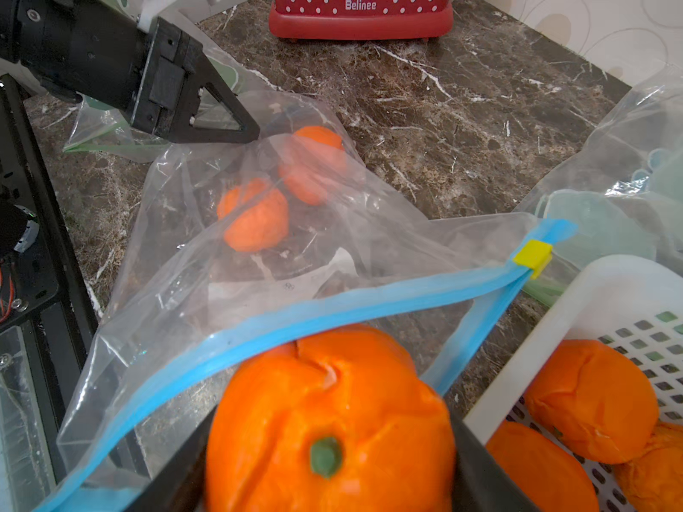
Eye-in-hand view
- Please compare the spot at pixel x=134, y=191 and the orange at pixel x=329, y=411 and say which is nearer to the camera.
- Going with the orange at pixel x=329, y=411.
- Which of the two, the spot at pixel x=535, y=126 or the spot at pixel x=536, y=389, is further from the camera?
- the spot at pixel x=535, y=126
- I'd like to know the distance between the orange at pixel x=329, y=411 and the spot at pixel x=576, y=305. Report lengths in metres.
- They're about 0.187 meters apart.
- From where this photo was taken, how far away is the spot at pixel x=335, y=449? Report lengths in metres.
- 0.060 meters or so.
- I want to know how far the spot at pixel x=532, y=32 is from the camera. Report lengths in metres.
- Depth: 0.461 meters.
- Compared with the spot at pixel x=280, y=385, is the spot at pixel x=576, y=305 closer to the camera?
- no
